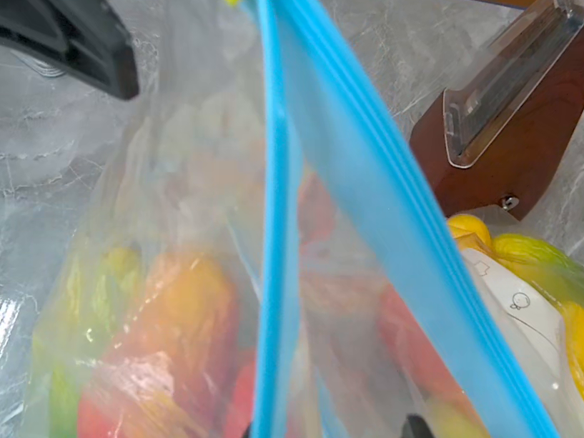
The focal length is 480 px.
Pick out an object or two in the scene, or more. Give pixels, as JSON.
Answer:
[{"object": "blue zipper track", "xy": [379, 163]}]

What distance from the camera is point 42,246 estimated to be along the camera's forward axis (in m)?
0.377

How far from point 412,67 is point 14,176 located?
0.381 meters

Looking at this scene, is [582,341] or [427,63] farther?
[427,63]

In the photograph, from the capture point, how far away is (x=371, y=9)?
1.744 ft

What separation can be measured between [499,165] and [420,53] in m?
0.198

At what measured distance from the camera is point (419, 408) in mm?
284

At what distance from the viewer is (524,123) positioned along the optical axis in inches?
12.99

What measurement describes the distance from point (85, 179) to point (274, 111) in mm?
367

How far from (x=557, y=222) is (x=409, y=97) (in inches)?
7.24

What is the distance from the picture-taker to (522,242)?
352 millimetres

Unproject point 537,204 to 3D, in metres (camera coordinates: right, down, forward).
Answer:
(0.238, -0.014, 0.443)

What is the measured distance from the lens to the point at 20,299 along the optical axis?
14.20 inches

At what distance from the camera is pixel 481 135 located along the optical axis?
347 millimetres

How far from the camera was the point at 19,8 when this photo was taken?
0.340 ft

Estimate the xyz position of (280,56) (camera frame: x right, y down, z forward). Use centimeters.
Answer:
(-0.2, -2.4, 7.4)
